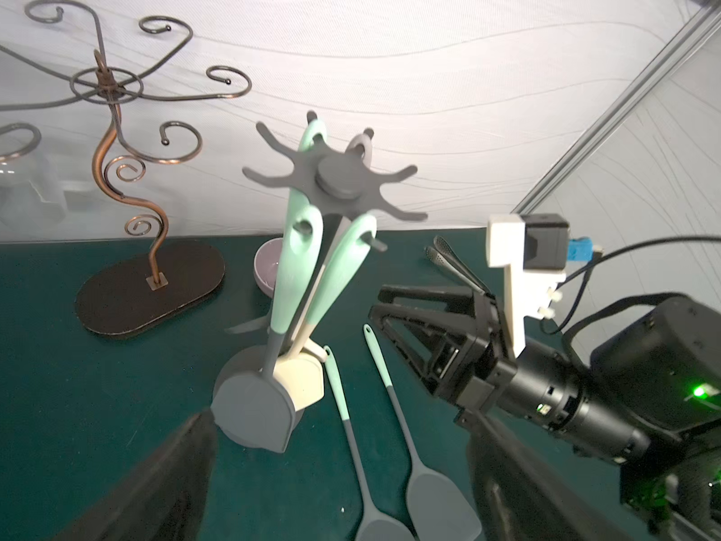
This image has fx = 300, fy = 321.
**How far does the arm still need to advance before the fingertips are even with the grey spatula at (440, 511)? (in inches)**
6.5 in

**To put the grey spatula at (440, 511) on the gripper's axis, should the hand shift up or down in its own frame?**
down

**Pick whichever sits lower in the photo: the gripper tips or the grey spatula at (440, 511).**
the grey spatula at (440, 511)

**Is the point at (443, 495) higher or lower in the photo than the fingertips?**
lower

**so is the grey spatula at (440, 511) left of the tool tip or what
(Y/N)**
N

